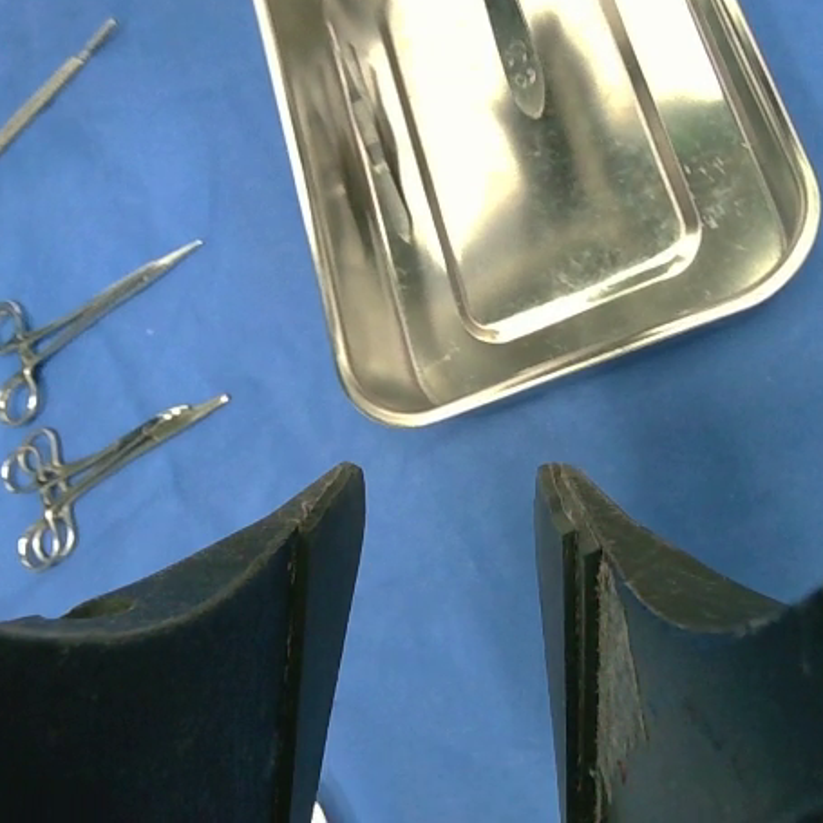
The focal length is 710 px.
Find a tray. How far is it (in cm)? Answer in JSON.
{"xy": [507, 239], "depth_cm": 27.5}
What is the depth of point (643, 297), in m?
0.252
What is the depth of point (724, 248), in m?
0.242
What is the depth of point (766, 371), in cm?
23.1
